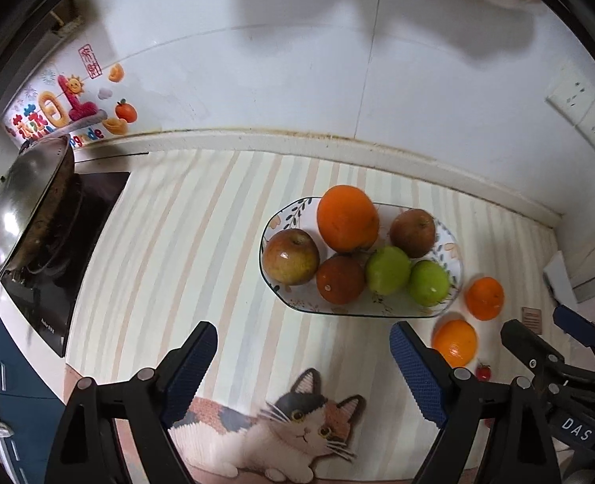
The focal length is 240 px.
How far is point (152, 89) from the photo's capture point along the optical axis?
12.01 inches

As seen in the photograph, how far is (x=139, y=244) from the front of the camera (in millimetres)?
342

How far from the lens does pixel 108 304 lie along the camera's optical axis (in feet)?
0.970

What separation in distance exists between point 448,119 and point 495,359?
36.9 centimetres

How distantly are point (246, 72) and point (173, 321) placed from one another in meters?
0.363

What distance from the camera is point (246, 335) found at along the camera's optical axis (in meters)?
0.282

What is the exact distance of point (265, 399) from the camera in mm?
245

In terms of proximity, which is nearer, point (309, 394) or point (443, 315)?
point (309, 394)

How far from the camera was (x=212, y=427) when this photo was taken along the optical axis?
22.6 centimetres

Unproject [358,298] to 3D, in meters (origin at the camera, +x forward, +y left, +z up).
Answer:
(0.288, -0.076, -0.069)

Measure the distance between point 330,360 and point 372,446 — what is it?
0.442ft

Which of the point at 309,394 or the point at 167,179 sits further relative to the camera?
the point at 167,179

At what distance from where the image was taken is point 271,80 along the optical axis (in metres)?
0.291

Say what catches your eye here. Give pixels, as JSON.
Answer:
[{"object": "wok", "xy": [23, 201]}]

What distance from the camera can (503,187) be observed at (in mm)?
335

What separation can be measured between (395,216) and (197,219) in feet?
0.982

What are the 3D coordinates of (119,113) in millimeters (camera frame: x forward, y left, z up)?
(350, 370, 274)

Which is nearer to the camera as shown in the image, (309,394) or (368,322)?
(309,394)
